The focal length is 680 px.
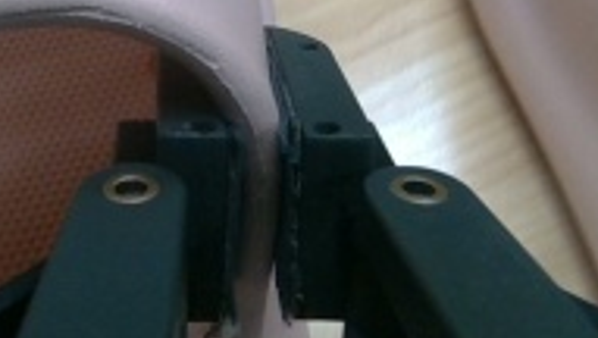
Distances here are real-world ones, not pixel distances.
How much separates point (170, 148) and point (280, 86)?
0.025 meters

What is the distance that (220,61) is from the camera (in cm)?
8.5

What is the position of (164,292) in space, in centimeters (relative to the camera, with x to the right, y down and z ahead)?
(-1.2, 1.1, 6.1)

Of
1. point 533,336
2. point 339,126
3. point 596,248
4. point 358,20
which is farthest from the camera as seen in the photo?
point 358,20

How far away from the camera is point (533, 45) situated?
22.7 cm

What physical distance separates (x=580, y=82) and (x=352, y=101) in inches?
5.57

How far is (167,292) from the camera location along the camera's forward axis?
61 mm

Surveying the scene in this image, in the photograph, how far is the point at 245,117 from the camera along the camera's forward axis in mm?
89

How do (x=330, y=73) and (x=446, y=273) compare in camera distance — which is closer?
(x=446, y=273)

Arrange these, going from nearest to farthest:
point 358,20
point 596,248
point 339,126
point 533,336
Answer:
point 533,336 → point 339,126 → point 596,248 → point 358,20

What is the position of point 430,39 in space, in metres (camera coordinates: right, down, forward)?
(0.046, -0.047, 0.249)

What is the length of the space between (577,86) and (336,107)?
0.146 metres

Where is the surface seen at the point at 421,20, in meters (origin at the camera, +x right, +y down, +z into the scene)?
(0.043, -0.055, 0.252)

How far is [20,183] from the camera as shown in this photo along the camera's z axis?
5.29 inches

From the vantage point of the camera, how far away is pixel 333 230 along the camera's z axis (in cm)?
8.8

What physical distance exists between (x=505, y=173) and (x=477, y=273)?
17.1cm

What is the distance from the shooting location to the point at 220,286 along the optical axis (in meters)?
0.087

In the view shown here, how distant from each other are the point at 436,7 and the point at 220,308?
195 millimetres

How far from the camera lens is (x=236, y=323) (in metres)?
0.096

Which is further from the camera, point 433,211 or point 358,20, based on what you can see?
point 358,20

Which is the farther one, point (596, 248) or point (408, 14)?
point (408, 14)

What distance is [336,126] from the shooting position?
0.290ft

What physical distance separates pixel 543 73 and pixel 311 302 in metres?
0.161
